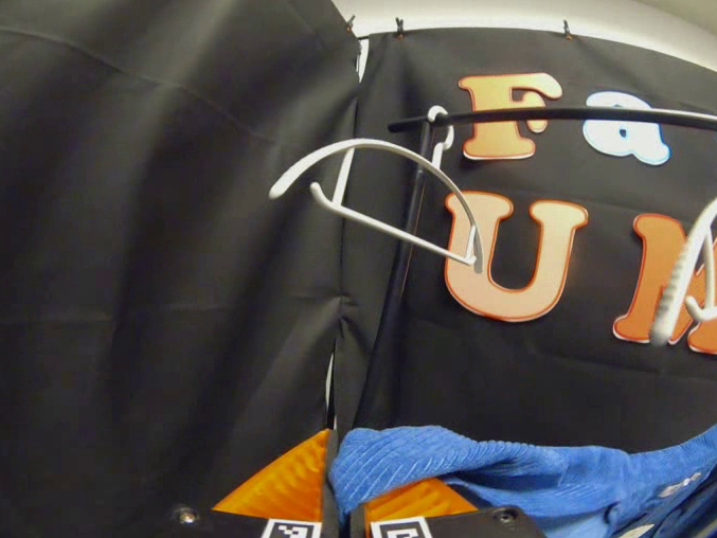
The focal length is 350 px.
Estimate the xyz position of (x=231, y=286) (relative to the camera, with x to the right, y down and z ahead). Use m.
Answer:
(-0.238, 0.038, 0.603)

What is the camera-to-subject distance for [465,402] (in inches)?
28.04

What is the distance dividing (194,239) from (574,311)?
29.39 inches

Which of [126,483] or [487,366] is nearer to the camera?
[126,483]

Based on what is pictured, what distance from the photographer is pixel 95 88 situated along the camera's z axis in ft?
0.889

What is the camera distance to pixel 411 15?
0.877 metres

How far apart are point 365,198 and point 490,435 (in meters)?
0.765

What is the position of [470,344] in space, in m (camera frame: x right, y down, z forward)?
(0.256, 0.196, 0.723)

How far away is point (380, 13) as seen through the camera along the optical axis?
0.898 m

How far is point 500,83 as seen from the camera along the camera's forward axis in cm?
72.0

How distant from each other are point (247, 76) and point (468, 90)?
0.583 metres

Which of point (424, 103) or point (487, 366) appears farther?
point (424, 103)

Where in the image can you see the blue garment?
(519, 473)

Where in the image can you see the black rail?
[625, 113]

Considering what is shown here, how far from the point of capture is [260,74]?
1.816 ft

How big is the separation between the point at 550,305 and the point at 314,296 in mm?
579

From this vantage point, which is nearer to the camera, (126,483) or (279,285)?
(126,483)

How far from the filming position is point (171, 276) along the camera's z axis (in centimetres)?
47.3

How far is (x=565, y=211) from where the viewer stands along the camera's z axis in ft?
2.052
